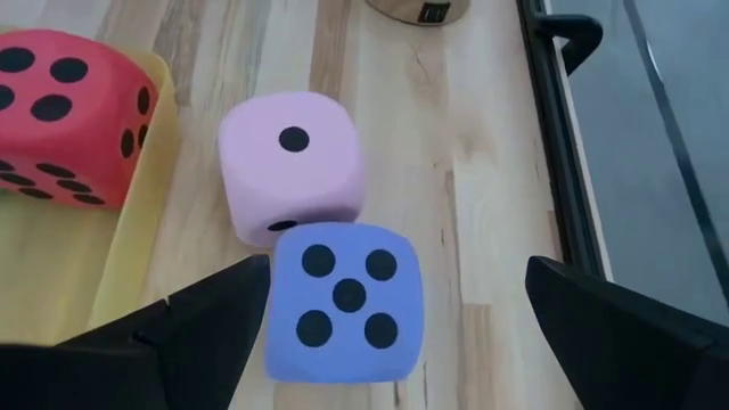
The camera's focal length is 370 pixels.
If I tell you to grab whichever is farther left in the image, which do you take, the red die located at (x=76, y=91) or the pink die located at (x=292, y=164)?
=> The red die.
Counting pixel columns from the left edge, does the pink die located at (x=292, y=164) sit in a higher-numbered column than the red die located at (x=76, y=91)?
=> Yes.
